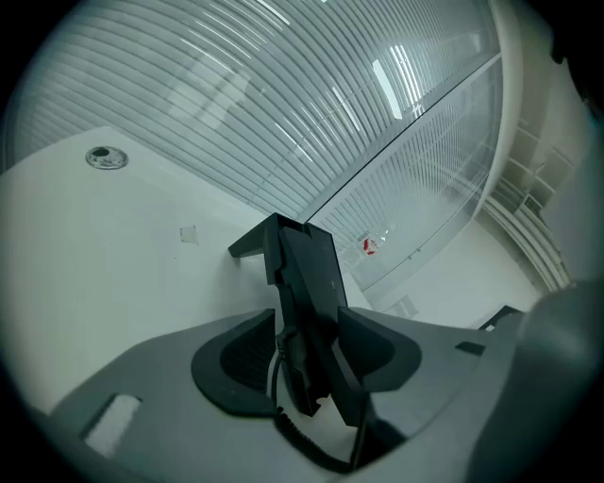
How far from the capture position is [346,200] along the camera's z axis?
46.0 centimetres

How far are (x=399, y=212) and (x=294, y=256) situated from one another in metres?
0.693

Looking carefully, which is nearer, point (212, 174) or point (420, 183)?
point (212, 174)

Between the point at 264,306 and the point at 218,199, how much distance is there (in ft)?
0.682

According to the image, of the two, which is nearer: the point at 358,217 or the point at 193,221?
the point at 193,221

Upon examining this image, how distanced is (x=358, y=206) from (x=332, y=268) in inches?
15.40

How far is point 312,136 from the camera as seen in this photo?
28.6 centimetres

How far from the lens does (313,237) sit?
0.549 ft

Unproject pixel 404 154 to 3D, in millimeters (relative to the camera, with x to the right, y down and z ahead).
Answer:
(346, -300, 385)

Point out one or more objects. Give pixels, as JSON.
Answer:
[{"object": "round cable grommet", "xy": [105, 158]}, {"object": "black handset", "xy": [305, 282]}]

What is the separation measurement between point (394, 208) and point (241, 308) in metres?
0.678

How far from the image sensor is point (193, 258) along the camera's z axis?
5.30 inches

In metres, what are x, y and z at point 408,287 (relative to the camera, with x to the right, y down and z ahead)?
(1.503, 0.668, 1.733)

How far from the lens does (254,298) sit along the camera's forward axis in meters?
0.166

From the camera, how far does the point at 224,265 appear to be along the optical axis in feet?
0.533

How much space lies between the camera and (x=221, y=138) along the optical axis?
0.224 m

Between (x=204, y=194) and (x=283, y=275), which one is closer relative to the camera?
(x=283, y=275)

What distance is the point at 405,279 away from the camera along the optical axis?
165.7 cm
